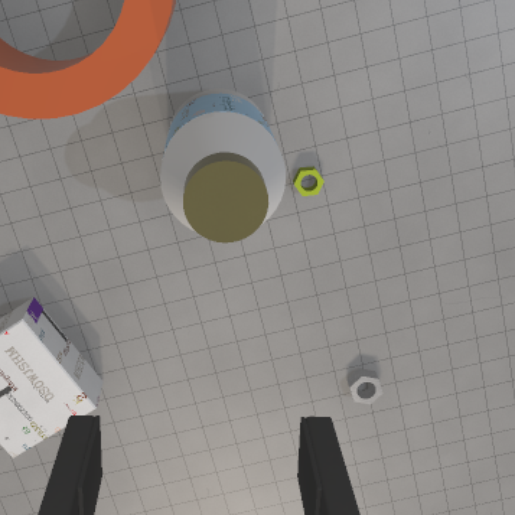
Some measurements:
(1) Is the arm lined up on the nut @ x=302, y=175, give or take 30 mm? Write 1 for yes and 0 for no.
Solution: 0
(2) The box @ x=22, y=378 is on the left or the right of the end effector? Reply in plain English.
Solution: My answer: left.
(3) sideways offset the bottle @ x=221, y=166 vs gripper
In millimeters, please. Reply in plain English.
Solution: Maybe 6 mm to the right.
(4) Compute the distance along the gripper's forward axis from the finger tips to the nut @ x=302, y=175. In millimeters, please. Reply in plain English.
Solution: Estimated 252 mm.
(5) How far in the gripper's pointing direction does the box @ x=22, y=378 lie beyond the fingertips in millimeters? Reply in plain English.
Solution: 233 mm forward.
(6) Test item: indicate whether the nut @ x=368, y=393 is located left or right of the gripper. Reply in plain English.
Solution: The answer is right.
